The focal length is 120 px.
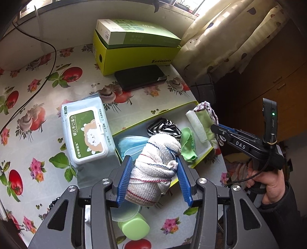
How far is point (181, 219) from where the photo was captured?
0.24 m

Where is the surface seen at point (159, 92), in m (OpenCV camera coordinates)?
(0.022, -0.112, 0.354)

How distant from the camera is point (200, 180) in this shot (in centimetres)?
7.7

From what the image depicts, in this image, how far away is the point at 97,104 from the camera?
0.21m

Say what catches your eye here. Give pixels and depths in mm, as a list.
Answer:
- black phone (141,76): 338 mm
- blue face mask (130,146): 236 mm
- yellow-green box (134,52): 275 mm
- green-lidded jar (132,224): 154 mm
- black-and-white striped cloth (165,127): 283 mm
- light green cloth (189,145): 268 mm

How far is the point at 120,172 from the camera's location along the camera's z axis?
0.297ft

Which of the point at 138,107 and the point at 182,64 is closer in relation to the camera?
the point at 138,107

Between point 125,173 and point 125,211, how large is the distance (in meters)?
0.13

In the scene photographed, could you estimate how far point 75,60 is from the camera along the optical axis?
283 mm

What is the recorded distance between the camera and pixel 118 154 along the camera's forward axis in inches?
8.51

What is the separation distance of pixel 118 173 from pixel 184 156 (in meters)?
0.19

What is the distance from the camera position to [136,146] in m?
0.24

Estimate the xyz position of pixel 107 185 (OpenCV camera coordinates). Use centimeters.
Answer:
(-3.3, 4.1, 7.4)

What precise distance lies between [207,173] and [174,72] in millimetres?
385

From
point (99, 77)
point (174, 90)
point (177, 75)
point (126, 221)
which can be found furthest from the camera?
point (177, 75)

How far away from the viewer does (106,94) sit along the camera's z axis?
0.29 m

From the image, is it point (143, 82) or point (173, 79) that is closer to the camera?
point (143, 82)

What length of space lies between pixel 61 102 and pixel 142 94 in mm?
226
